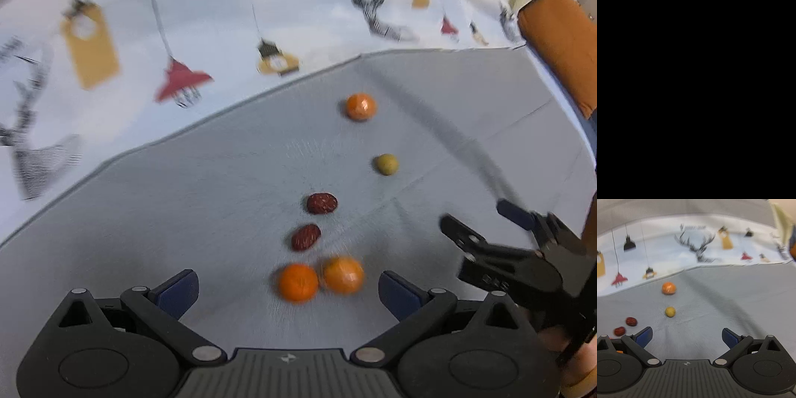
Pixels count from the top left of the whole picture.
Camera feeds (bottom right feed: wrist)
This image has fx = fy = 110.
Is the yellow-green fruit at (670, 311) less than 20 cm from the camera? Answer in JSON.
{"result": false}
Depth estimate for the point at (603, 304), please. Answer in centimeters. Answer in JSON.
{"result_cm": 30.0}
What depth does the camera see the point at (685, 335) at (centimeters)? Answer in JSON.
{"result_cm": 24.1}
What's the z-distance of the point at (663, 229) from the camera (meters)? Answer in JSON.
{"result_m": 0.409}
